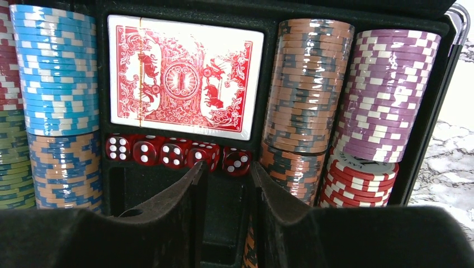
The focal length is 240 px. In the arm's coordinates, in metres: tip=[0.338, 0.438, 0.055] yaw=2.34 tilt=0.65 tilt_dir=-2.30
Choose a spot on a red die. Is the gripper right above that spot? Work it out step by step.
Red die: pixel (237, 157)
Where the gripper would land: (231, 161)
Error right in the image ≈ 0.005 m
Error up in the image ≈ 0.002 m
Image right, in the arm's axes = (cos(yaw), sin(yaw)) = (cos(2.34), sin(2.34)) = (-0.696, 0.718)
Image up, in the arm's axes = (-sin(yaw), cos(yaw)) = (-0.718, -0.696)
Move = error right × image right + error up × image up = 0.005 × (-0.696, 0.718) + 0.002 × (-0.718, -0.696) = (-0.005, 0.002) m
Target = tip + move = (0.338, 0.438) + (-0.005, 0.002) = (0.333, 0.440) m
Distance to move = √((-0.005)² + 0.002²) = 0.005 m
Lined up (within 0.02 m)? 0.005 < 0.02, so yes
